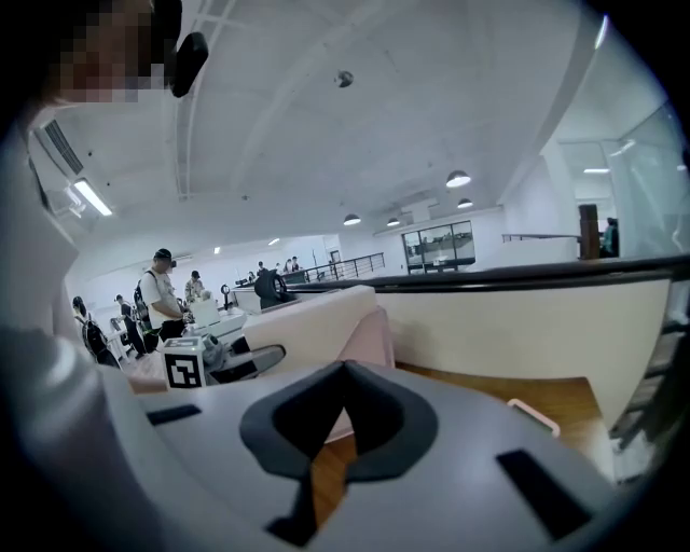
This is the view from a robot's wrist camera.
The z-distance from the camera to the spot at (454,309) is 1.3ft.
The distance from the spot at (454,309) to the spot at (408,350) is 0.7ft.
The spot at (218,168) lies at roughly 8.4ft from the camera.
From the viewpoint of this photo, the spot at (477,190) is 15.5ft away.
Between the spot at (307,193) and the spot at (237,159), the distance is 8.3ft.
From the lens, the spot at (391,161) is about 12.2ft away.
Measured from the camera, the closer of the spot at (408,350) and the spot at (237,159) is the spot at (408,350).
